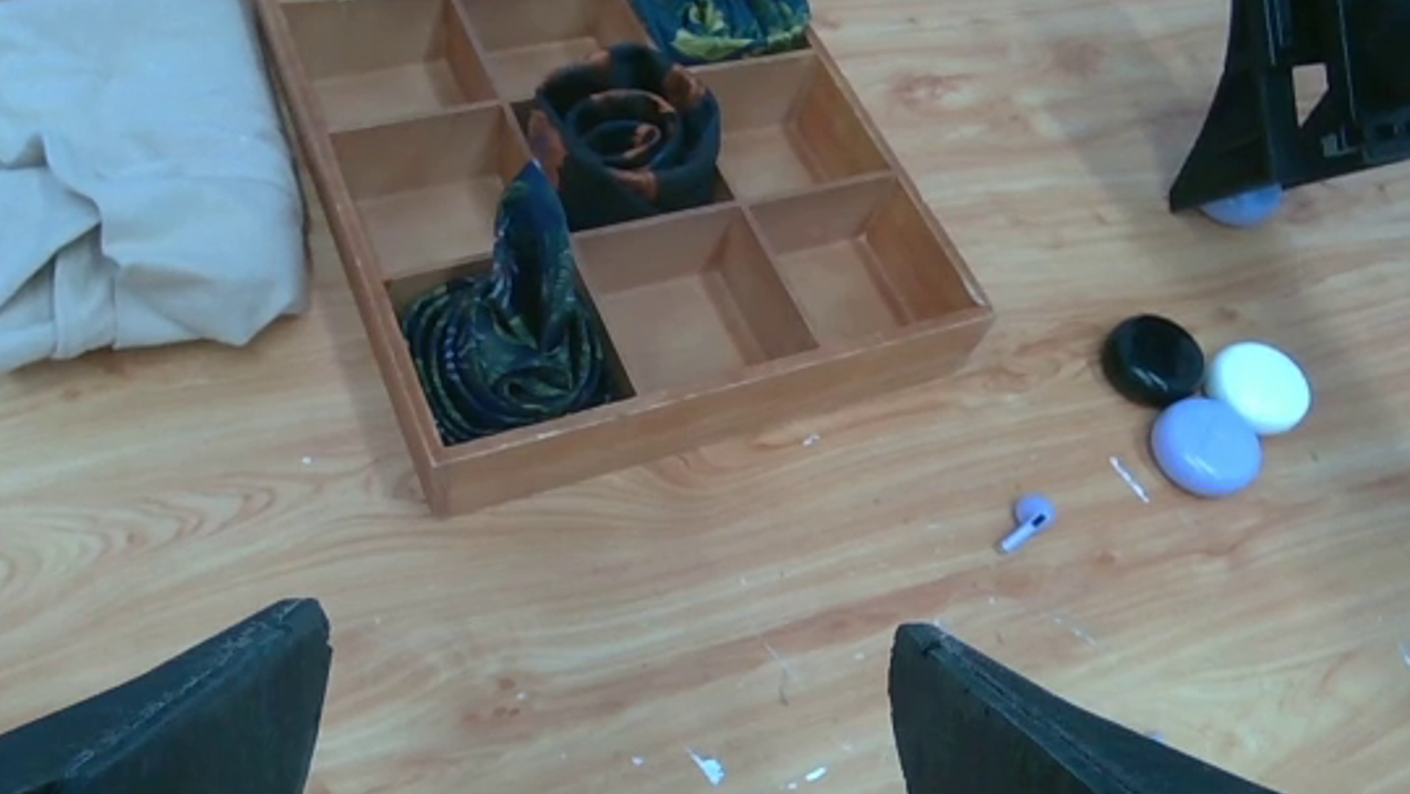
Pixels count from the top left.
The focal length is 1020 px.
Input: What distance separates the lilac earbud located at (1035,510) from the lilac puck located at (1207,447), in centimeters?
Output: roughly 9 centimeters
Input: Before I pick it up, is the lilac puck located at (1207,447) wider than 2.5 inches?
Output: no
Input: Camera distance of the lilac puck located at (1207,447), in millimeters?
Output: roughly 469 millimeters
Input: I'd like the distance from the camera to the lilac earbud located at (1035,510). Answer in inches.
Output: roughly 18 inches
